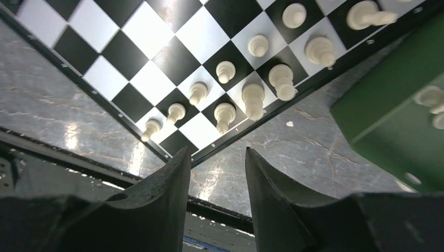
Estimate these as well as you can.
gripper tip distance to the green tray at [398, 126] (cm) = 18.4
